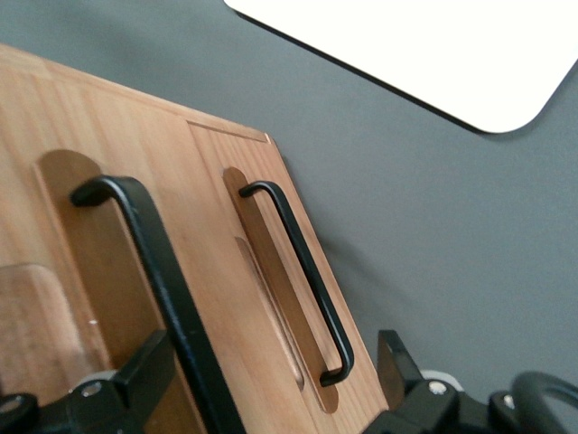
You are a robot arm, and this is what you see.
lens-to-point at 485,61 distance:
31.8 cm
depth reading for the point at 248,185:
27.6 cm
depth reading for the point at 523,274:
32.3 cm
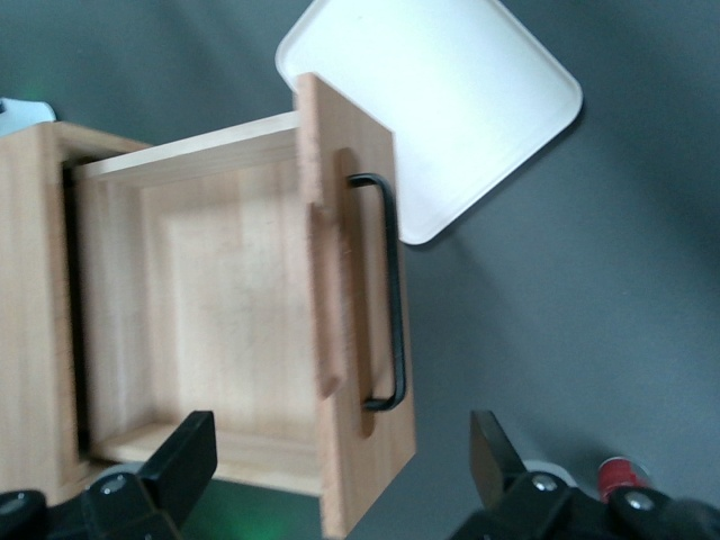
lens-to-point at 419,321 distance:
57.2 cm
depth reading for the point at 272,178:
41.3 cm
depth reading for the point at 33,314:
37.4 cm
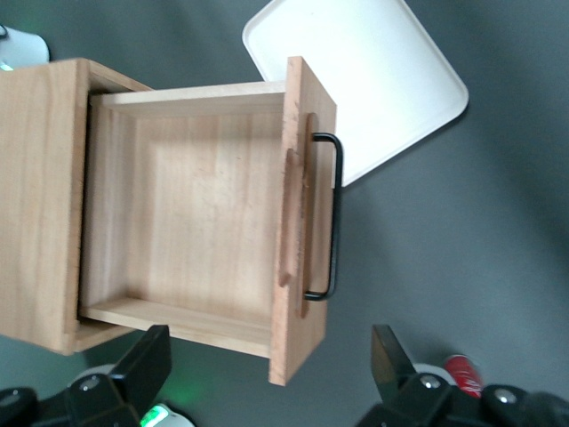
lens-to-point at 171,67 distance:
76.3 cm
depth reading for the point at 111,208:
47.2 cm
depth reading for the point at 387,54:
57.3 cm
